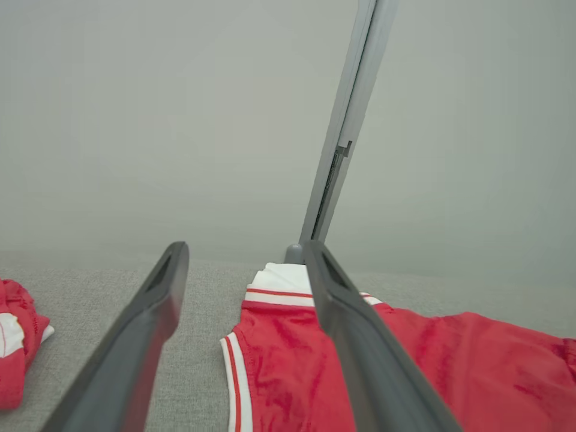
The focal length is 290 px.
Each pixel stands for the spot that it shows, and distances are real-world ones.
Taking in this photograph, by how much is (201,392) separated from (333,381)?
0.101 metres

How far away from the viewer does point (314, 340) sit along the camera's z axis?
10.30 inches

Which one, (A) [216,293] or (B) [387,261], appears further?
(B) [387,261]

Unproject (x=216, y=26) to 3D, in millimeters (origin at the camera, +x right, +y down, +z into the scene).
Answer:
(-129, -344, 530)

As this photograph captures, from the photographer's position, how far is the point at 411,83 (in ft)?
2.123

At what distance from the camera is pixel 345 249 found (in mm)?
793

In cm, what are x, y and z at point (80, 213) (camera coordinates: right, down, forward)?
(-46.2, -0.6, 60.5)

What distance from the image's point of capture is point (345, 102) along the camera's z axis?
2.100 feet

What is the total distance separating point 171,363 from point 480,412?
0.789 ft

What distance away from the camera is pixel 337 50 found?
59.3 centimetres

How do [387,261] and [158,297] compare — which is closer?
[158,297]

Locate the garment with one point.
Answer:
(470, 371)

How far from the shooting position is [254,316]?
279 millimetres

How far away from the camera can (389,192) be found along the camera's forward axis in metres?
0.744

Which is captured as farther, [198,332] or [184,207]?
[184,207]

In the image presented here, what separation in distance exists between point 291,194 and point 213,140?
0.212 metres

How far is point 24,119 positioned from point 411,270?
3.234 feet

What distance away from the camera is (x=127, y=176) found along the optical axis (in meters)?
0.597
